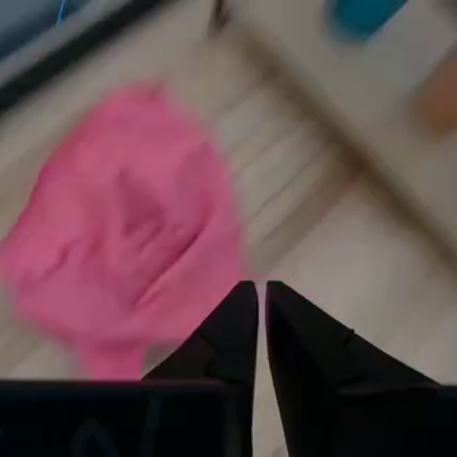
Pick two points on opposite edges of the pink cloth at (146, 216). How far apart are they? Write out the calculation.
Actual span: about 21.9 cm
Opposite edges: (42, 326), (213, 146)
Span in the image = sqrt((213 - 42)^2 + (326 - 146)^2) = 248 px
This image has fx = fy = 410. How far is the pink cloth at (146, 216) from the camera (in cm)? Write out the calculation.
Distance from the camera = focal length * actual span / span in the image = 410 * 21.9 / 248 = 36.2 cm
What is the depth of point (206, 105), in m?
0.412
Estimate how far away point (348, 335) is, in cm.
7.3
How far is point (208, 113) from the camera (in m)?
0.411
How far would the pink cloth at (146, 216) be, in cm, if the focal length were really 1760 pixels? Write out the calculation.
Distance from the camera = focal length * actual span / span in the image = 1760 * 21.9 / 248 = 155.4 cm
